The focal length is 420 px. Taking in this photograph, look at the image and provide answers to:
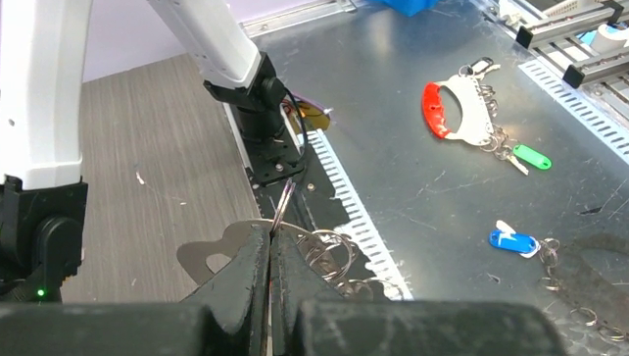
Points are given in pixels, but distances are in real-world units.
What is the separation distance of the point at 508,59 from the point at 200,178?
53.0 cm

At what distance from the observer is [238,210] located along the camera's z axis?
56.2cm

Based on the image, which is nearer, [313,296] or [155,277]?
[313,296]

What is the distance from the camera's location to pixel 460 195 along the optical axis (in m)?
0.56

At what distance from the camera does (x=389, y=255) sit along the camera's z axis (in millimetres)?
509

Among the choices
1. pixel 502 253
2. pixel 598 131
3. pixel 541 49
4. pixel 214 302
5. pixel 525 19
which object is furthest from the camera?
pixel 525 19

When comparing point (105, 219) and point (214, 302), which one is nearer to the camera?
point (214, 302)

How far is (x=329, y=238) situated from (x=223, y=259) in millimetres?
134

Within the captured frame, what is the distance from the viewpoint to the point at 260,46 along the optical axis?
2.556ft

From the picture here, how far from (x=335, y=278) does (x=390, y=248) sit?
0.252 ft

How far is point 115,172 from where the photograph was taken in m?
0.62

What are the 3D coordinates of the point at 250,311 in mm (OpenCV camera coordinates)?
(-12, 24, 76)

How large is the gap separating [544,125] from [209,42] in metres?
0.48

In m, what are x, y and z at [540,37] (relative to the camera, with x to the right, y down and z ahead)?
(0.366, -0.228, 0.726)

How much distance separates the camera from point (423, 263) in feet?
1.64

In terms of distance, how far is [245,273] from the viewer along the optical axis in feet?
0.32

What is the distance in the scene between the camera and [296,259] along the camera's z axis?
0.11 meters
